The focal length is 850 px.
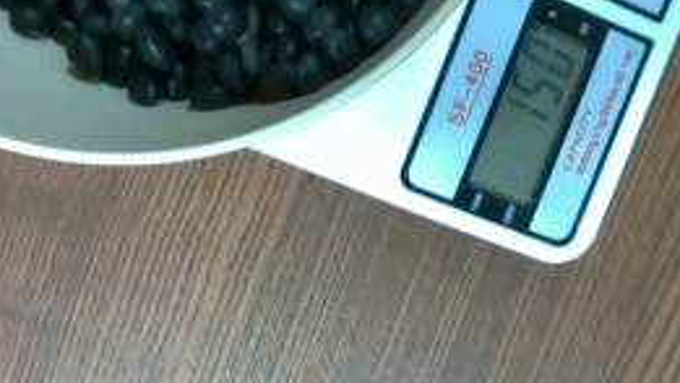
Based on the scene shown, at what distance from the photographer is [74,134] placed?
0.622ft

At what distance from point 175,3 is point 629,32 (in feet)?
0.413

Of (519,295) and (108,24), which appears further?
(519,295)

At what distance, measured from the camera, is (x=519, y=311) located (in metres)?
0.269

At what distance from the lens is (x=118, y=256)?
0.287 m

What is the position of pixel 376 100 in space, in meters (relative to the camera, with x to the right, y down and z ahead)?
(0.011, -0.026, 0.249)

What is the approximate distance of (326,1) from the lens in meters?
0.208

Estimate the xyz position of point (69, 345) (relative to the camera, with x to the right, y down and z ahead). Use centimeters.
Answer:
(-8.4, 4.9, 29.2)

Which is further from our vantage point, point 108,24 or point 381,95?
point 381,95

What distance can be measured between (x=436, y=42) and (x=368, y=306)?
88 mm

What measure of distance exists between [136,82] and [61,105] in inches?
0.83

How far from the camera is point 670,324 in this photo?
26.2cm

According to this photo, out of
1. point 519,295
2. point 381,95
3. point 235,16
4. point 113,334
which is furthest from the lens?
point 113,334

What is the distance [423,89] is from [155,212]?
96mm

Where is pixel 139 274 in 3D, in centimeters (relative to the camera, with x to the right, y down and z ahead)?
(-6.1, 2.7, 28.6)

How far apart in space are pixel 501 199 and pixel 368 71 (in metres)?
0.093

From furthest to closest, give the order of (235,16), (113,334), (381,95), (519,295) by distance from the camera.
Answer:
1. (113,334)
2. (519,295)
3. (381,95)
4. (235,16)

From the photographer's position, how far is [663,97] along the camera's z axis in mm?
255

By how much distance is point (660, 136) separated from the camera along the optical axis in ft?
0.842

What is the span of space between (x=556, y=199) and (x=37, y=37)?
145 mm

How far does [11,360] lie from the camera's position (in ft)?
0.969

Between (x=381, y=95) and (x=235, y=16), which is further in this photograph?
(x=381, y=95)

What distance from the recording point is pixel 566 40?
24.3 centimetres
